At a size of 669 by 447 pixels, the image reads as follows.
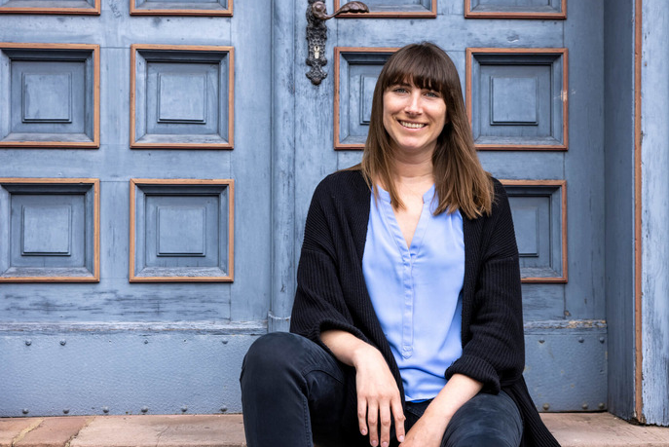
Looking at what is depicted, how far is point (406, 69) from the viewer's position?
1970 mm

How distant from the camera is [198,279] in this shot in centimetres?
261

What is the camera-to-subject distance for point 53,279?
2.58 metres

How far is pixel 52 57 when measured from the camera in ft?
8.56

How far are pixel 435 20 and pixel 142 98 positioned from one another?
107 cm

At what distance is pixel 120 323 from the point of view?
2592mm

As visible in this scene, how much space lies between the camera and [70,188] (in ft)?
8.54

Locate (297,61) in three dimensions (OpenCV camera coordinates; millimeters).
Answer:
(-128, -558, 2591)

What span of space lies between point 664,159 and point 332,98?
1.10 meters

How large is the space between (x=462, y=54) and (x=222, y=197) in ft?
3.23

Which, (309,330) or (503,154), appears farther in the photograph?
(503,154)

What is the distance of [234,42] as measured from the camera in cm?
264

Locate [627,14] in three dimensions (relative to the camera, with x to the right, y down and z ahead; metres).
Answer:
(0.95, -0.68, 2.44)

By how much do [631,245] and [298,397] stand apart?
4.23ft

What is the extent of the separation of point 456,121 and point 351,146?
2.05ft

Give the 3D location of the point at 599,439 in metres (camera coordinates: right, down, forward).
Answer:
(0.80, 0.65, 2.26)

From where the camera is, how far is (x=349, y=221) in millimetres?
2023

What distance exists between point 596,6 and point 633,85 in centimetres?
41

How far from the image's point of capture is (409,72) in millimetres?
1969

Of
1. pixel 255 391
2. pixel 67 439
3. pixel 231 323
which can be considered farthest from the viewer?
pixel 231 323

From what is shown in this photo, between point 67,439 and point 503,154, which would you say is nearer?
point 67,439

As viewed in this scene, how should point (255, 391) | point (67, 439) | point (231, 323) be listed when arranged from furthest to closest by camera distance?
point (231, 323) → point (67, 439) → point (255, 391)
